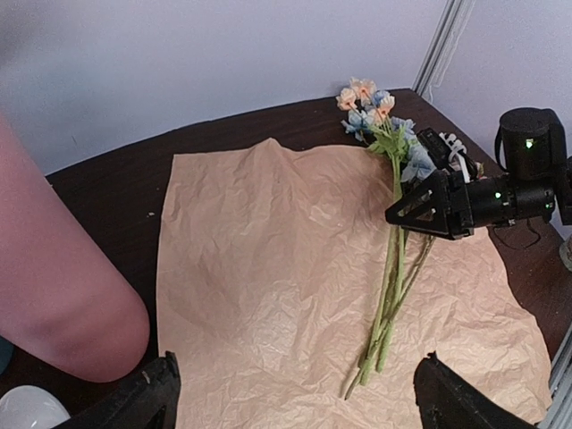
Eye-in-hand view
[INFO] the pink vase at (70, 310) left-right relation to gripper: left
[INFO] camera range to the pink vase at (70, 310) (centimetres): 16
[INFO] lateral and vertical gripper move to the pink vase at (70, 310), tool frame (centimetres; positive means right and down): (-16, 4)
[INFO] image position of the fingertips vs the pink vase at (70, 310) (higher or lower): lower
